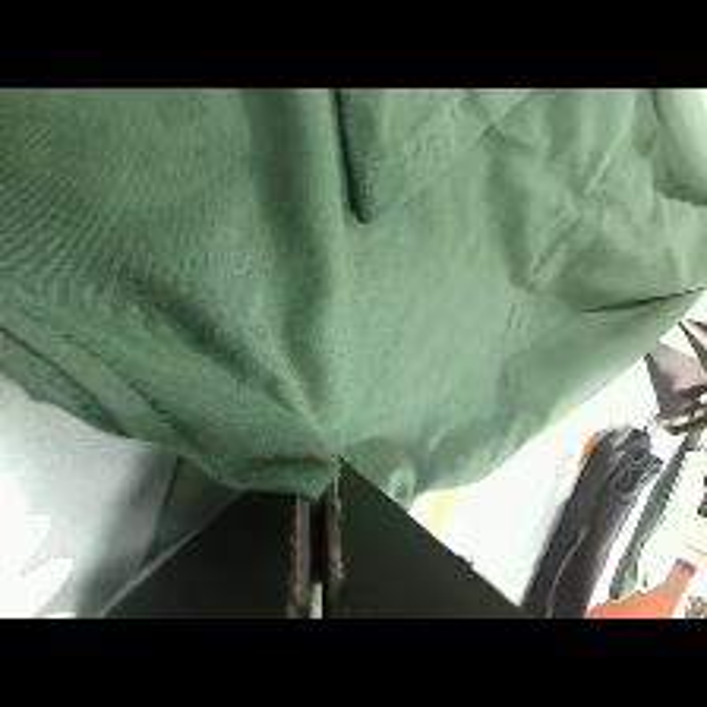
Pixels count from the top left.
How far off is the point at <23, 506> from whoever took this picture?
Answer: 18.2cm
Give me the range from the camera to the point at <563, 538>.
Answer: 68.9cm
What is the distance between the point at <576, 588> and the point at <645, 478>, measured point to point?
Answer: 12.2cm
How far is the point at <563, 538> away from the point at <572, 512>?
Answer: 2.6cm
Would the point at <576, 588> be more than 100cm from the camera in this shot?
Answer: no
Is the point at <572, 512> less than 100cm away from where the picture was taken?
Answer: yes
